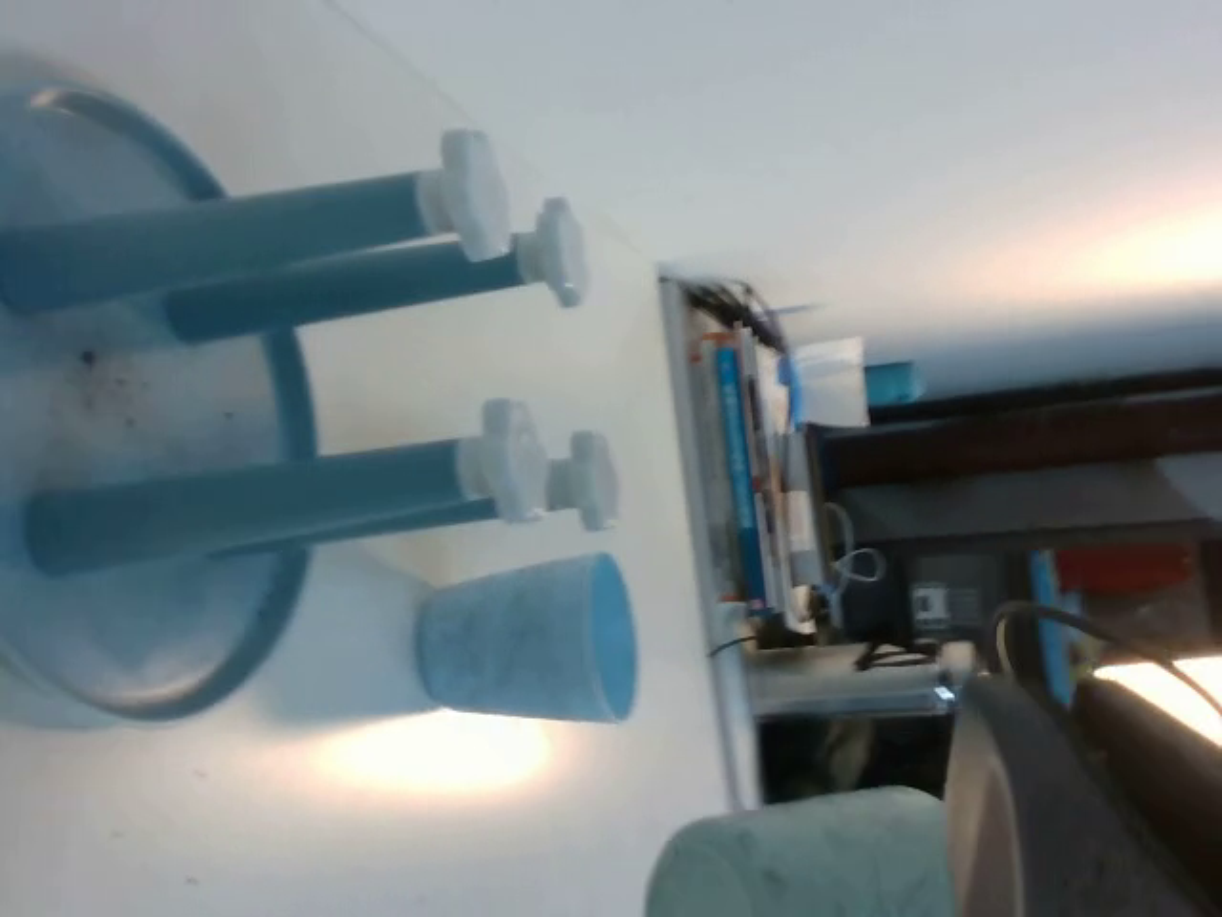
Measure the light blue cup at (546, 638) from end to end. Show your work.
Physical size: about 10.8 cm
Edges: (417, 638), (634, 638)
Size in the image = 634 - 417 = 217 px
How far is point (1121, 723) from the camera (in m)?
0.100
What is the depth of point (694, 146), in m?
0.815
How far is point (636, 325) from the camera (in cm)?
107.9
